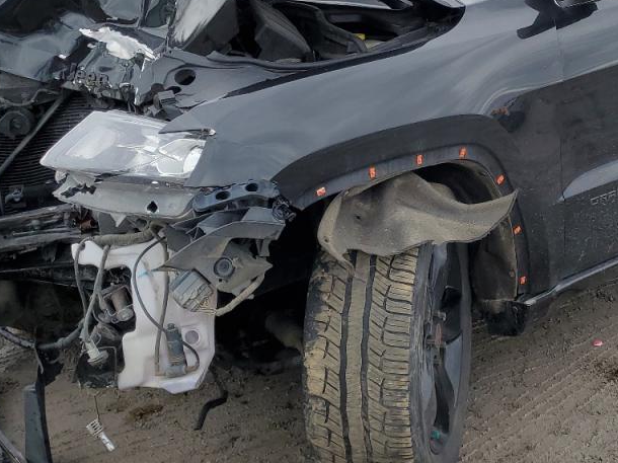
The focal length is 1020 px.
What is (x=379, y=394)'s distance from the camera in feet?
9.46

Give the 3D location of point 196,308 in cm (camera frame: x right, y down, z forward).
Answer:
(-29, 20, 271)

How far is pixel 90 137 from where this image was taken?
2.74m

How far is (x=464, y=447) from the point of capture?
3485mm

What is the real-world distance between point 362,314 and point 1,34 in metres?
1.55

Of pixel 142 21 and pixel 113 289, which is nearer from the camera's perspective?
pixel 113 289

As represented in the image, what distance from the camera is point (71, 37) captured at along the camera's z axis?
3417mm

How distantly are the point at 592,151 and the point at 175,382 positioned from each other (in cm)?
155

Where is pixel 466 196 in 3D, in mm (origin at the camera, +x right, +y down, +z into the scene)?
(489, -109, 3144)

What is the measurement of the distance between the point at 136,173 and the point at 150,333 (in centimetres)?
46

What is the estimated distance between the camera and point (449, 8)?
3043 millimetres

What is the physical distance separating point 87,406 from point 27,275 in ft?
1.96

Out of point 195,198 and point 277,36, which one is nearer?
point 195,198

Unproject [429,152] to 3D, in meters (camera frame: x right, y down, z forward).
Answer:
(0.34, -0.23, 2.90)

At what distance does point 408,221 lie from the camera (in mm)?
2837

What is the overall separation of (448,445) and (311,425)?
0.51 meters

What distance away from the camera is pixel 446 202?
294 centimetres

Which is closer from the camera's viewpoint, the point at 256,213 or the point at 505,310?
the point at 256,213

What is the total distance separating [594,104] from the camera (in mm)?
3301

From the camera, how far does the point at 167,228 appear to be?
2612 mm

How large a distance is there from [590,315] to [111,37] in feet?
7.65
